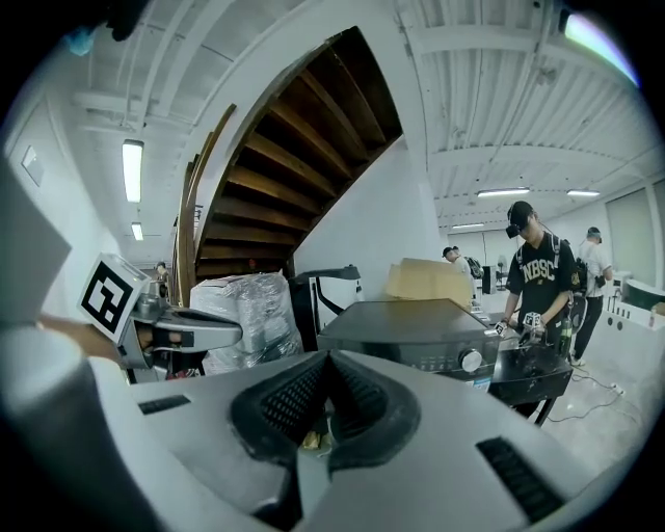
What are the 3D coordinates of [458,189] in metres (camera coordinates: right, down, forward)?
(2.693, -1.762, 2.602)

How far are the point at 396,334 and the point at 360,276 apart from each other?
1.16 meters

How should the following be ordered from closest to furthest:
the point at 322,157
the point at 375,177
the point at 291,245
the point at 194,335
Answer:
the point at 194,335
the point at 322,157
the point at 375,177
the point at 291,245

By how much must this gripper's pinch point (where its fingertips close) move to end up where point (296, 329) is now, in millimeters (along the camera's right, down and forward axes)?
(-259, 373, 990)

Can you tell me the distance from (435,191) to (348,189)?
246.8 centimetres

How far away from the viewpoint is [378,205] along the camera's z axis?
154.8 cm

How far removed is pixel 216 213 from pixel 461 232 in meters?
6.72

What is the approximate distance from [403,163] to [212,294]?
6.597ft

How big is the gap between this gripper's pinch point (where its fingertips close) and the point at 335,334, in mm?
440

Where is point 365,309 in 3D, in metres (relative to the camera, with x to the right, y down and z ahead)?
(0.171, 0.199, 0.812)

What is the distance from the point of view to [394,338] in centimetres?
43.5

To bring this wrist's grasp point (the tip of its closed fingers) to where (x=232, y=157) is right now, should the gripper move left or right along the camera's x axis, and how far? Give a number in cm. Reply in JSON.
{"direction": "left", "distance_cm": 61.9}

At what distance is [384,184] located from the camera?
59.01 inches

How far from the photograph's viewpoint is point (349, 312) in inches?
30.92

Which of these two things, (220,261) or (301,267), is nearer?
(220,261)

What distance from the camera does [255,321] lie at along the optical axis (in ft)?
2.55

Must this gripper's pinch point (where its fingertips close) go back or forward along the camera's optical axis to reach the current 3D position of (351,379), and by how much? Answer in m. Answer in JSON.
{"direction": "back", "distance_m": 0.023}

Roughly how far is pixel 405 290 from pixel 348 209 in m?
1.15

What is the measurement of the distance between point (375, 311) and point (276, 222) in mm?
1284

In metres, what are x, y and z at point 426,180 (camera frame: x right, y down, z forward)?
(1.299, -1.272, 1.809)

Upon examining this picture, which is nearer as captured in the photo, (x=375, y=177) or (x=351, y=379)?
(x=351, y=379)

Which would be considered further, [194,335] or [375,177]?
[375,177]

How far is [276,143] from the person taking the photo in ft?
3.14

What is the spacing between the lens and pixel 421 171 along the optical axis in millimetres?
1612

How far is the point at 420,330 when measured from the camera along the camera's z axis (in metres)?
0.46

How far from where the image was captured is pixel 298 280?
1.47m

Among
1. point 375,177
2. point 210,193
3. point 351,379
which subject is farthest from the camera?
point 375,177
